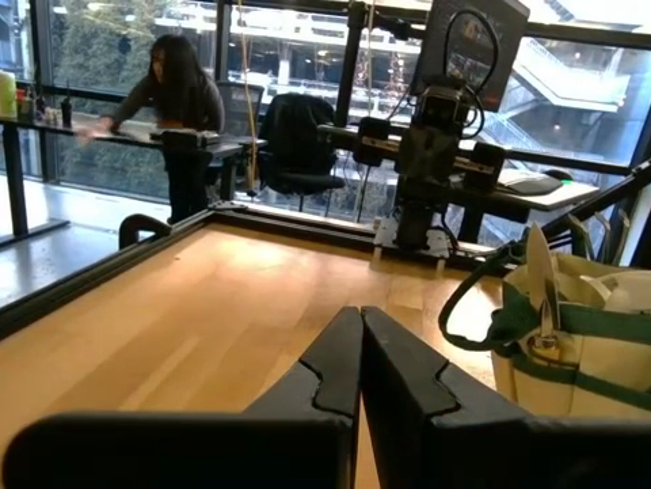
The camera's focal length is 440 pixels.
is the spot at pixel (289, 295) behind the spot at pixel (79, 175) depth-wise

No.

what is the distance from camera to the spot at pixel (109, 101) minus the distance to the person near (178, 110)
Answer in a sentence.

Depth difference is 3.9 feet.

Where along the depth axis is the spot at pixel (647, 357), counting from the camera? Tell me briefly.

Around 1.0 feet.

Can you tell if the spot at pixel (301, 177) is more than 18 feet away from the camera?

No.

Distance from camera: which is greater, the spot at pixel (274, 404) or the spot at pixel (16, 368)? Tell me briefly.

Looks like the spot at pixel (16, 368).

